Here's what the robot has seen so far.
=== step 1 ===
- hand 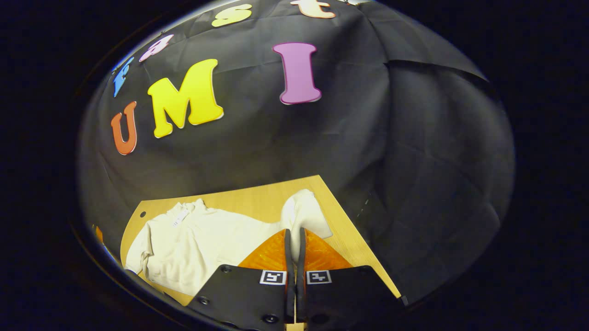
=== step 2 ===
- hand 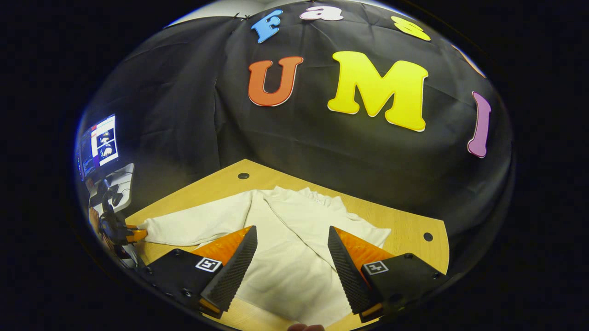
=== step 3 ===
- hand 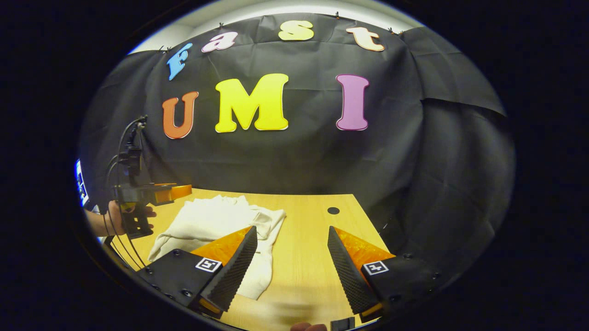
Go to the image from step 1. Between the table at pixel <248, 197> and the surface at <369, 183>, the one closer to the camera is the table at pixel <248, 197>.
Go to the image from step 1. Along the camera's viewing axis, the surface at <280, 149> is 58.4 centimeters out.
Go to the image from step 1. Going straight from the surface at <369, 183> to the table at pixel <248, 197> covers 62.0 centimeters.
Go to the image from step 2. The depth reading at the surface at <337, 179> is 59.8 centimeters.
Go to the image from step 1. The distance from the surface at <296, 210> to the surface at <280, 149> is 44.8 centimeters.
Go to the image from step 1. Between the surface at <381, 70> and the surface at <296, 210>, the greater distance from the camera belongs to the surface at <381, 70>.
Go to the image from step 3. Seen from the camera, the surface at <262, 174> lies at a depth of 70.3 centimeters.
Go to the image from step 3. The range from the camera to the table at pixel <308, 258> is 36.0 centimeters.
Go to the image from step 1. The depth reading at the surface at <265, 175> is 63.8 centimeters.
